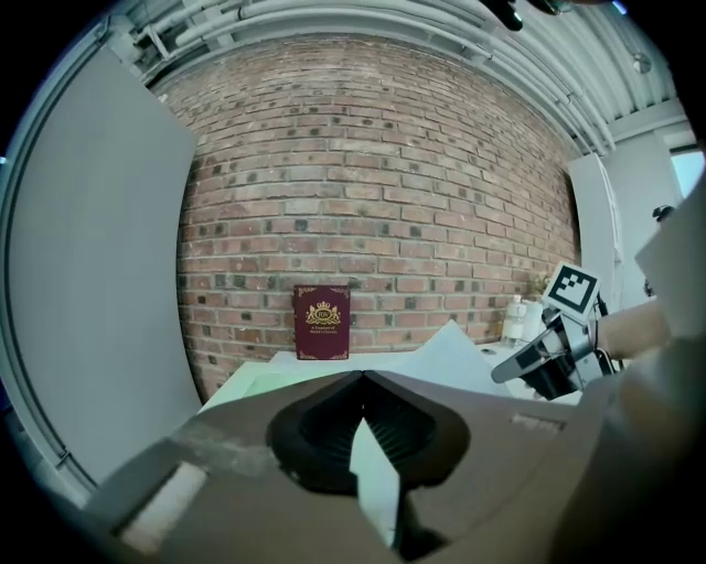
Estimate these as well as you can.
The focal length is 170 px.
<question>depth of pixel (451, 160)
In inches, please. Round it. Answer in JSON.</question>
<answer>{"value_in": 19}</answer>
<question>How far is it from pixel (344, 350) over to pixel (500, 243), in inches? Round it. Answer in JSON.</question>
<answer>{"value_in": 28}</answer>
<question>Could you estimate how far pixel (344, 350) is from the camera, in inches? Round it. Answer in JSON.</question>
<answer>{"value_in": 18}</answer>
